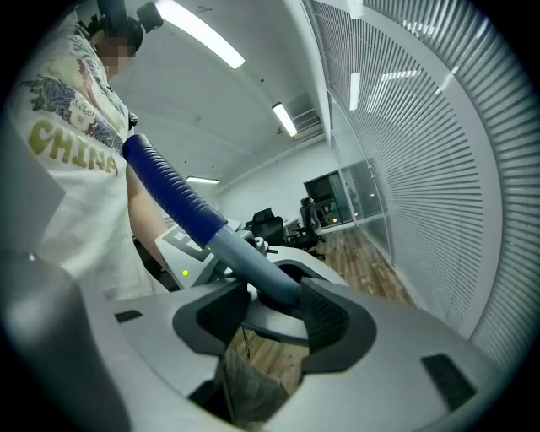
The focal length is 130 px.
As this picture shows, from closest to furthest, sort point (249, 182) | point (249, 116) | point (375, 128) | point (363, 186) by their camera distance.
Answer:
point (375, 128) → point (363, 186) → point (249, 116) → point (249, 182)

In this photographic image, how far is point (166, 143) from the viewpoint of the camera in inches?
89.89

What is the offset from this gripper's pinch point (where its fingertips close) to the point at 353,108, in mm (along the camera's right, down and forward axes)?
(805, -1112, 788)

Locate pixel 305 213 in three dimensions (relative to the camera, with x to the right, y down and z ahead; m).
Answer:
(0.610, -0.065, 2.267)

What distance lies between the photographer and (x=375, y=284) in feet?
3.58

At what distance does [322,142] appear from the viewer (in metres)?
3.57

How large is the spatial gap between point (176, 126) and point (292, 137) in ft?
10.57

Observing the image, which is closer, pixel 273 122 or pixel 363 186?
pixel 363 186

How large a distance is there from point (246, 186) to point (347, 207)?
3.67 meters

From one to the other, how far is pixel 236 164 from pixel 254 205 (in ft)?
5.63

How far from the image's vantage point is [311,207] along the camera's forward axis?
10.267ft

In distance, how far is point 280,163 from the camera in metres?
4.21

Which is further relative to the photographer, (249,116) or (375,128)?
(249,116)

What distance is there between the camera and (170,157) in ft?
9.13

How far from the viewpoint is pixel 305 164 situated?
12.879 ft

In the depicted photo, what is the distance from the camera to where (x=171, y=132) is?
211.6 cm

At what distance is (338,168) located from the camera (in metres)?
3.46

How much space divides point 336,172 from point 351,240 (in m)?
2.27

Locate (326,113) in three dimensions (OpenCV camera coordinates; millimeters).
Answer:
(1005, -1897, 1863)

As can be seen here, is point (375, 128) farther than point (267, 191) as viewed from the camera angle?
No

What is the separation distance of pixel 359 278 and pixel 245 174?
14.876ft

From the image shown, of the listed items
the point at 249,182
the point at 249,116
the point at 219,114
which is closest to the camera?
the point at 219,114

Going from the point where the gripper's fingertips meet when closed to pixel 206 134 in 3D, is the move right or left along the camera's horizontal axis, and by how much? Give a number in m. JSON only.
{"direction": "left", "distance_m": 1.576}

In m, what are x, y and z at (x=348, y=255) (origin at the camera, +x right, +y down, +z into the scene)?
(1.347, 0.678, 2.001)

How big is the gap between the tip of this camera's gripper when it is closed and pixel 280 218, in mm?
1532

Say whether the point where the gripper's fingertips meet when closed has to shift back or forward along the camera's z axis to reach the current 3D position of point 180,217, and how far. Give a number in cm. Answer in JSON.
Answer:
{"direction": "back", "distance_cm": 2.2}

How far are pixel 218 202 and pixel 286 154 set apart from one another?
11.388 feet
